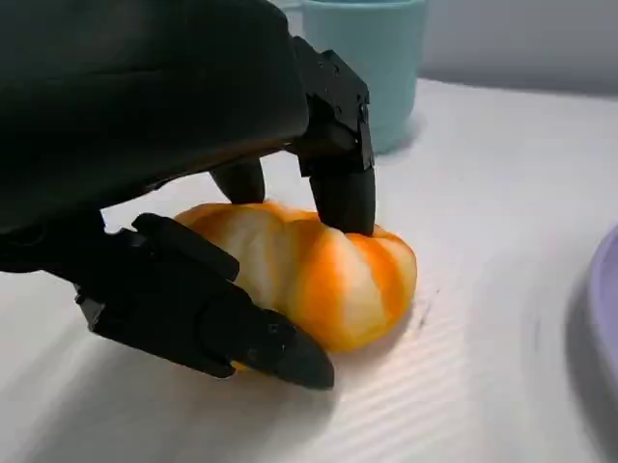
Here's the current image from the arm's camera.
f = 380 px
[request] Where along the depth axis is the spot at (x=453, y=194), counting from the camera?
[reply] 0.215 meters
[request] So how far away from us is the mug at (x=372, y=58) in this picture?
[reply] 0.192 meters
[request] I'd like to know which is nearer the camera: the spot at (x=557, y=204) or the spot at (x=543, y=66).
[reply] the spot at (x=557, y=204)
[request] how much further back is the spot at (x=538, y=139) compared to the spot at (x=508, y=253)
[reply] 0.078 meters
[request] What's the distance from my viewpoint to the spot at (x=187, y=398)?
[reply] 0.132 meters
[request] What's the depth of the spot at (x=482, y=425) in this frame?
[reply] 0.118 meters
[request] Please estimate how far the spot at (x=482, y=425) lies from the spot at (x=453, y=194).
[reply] 0.130 meters
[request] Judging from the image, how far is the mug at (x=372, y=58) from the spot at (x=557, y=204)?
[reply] 0.125 meters
